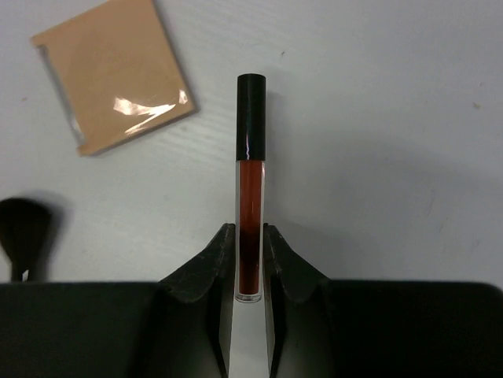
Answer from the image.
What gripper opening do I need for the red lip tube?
approximately 1.2 centimeters
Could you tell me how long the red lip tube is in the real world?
approximately 10.2 centimeters
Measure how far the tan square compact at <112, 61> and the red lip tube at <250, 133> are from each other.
approximately 8.1 centimeters
